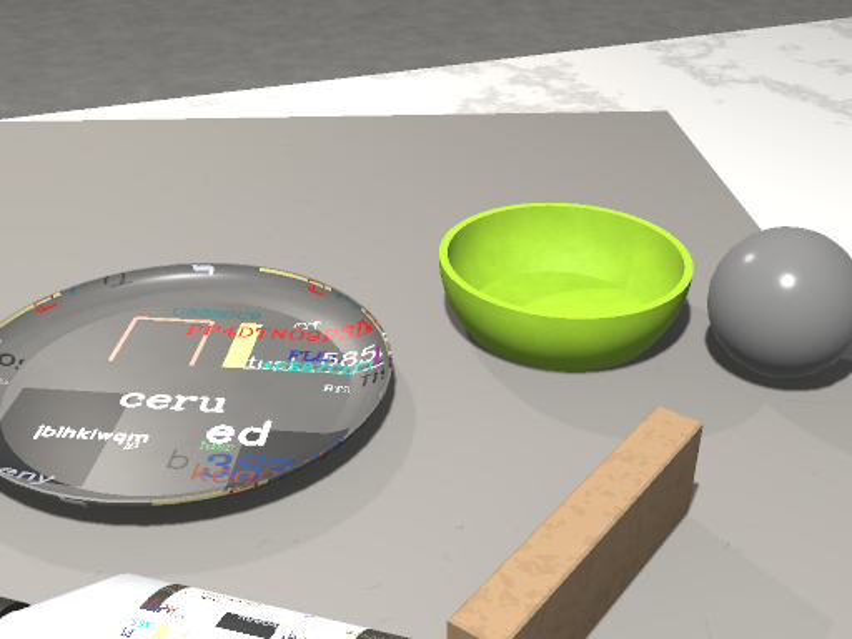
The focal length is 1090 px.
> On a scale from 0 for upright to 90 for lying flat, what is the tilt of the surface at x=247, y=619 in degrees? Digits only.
72
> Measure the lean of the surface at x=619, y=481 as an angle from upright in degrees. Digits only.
90
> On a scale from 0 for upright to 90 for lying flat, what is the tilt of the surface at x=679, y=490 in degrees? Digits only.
0
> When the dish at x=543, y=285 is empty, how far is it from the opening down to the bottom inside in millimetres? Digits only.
28
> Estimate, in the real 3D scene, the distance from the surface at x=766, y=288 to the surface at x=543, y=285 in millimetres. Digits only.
112
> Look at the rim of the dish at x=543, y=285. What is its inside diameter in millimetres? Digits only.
95
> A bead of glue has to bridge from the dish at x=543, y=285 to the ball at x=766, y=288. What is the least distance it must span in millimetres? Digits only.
7
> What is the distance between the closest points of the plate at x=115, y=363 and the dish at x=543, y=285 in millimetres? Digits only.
30
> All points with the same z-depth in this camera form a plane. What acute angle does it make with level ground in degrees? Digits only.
60
